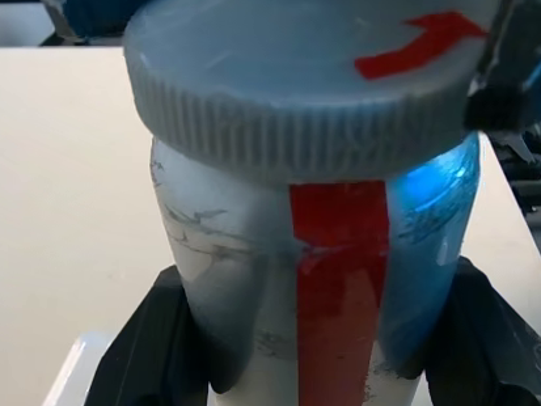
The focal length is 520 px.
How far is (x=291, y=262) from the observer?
2.77 inches

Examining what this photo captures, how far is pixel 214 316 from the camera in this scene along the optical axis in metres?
0.086

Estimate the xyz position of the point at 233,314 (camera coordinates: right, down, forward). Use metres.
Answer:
(-0.006, 0.018, 0.082)

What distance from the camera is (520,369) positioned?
0.248 feet

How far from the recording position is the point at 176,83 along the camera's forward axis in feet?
0.210

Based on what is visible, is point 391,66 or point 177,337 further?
point 177,337

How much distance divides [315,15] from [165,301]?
0.056 meters

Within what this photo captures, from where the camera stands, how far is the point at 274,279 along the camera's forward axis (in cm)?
7.3

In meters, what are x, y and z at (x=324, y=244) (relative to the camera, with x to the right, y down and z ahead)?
(0.007, 0.006, 0.068)

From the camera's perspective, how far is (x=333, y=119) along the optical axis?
0.191ft

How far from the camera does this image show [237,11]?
0.075 meters

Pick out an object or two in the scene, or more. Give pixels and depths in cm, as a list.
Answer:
- bottle (313, 311): 7.6 cm

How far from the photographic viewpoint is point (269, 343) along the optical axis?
0.082 m

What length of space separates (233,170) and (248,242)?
11mm

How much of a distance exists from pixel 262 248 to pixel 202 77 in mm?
23

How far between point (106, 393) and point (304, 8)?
6.3 cm
